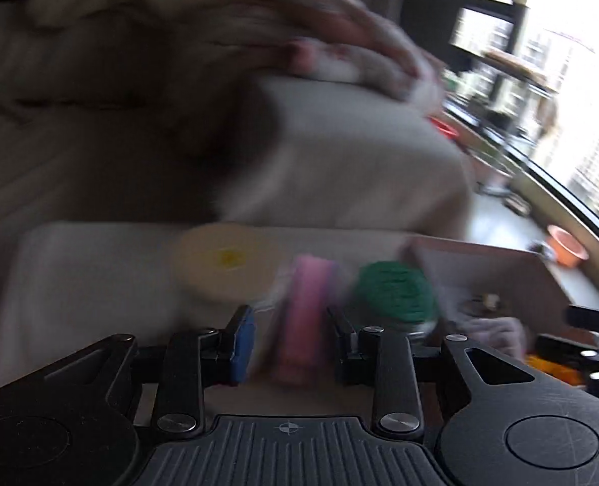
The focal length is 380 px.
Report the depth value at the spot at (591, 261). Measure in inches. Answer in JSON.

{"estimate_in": 64}

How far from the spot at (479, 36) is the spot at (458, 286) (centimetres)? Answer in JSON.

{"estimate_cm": 281}

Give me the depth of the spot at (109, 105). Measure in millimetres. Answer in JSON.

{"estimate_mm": 772}

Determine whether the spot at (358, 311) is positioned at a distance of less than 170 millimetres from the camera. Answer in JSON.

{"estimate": false}

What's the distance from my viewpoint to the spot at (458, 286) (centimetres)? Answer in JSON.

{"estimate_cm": 42}

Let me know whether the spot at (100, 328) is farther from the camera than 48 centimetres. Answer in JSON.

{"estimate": false}

